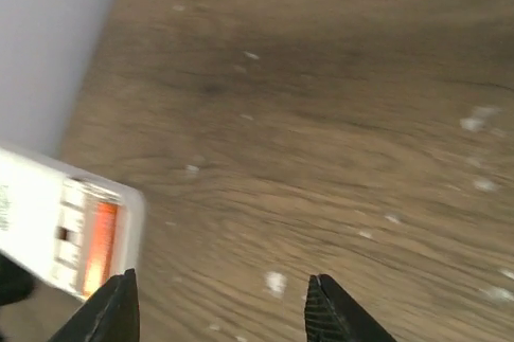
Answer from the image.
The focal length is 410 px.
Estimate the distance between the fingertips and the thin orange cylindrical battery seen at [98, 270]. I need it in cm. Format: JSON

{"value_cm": 9.3}

